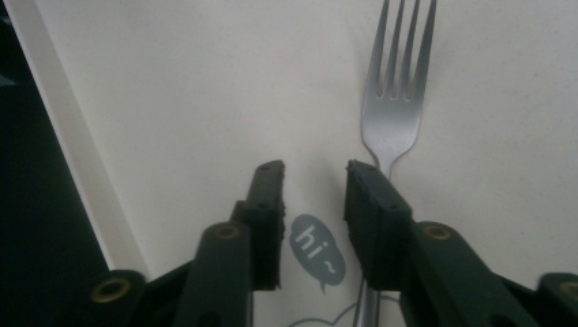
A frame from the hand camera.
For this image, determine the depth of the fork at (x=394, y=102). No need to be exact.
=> 13 centimetres
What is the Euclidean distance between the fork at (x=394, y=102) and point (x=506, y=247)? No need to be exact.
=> 7 centimetres
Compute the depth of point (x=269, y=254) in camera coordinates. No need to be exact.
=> 8 centimetres
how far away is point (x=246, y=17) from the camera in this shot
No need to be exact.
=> 15 centimetres
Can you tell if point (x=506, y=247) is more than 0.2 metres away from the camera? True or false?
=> false
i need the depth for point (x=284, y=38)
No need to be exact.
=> 14 centimetres
